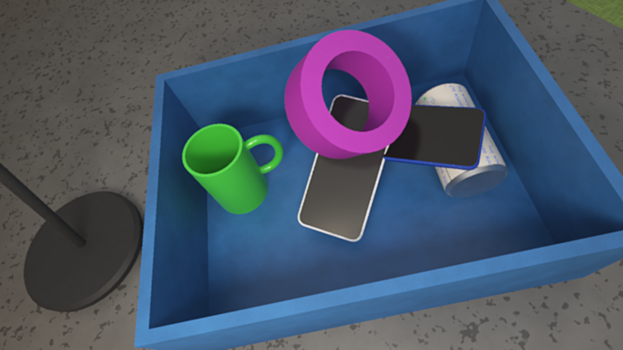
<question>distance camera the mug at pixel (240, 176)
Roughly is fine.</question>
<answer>Approximately 39 centimetres</answer>
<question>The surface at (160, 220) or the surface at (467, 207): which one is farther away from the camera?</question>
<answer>The surface at (467, 207)</answer>
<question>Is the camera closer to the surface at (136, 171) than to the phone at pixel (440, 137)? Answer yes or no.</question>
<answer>No</answer>
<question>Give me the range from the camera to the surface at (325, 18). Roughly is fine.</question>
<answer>Approximately 61 centimetres</answer>
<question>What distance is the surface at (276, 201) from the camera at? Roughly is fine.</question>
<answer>Approximately 45 centimetres</answer>
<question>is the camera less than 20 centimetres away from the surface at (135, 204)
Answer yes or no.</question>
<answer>No</answer>
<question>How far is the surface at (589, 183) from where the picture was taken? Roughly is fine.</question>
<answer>Approximately 30 centimetres</answer>
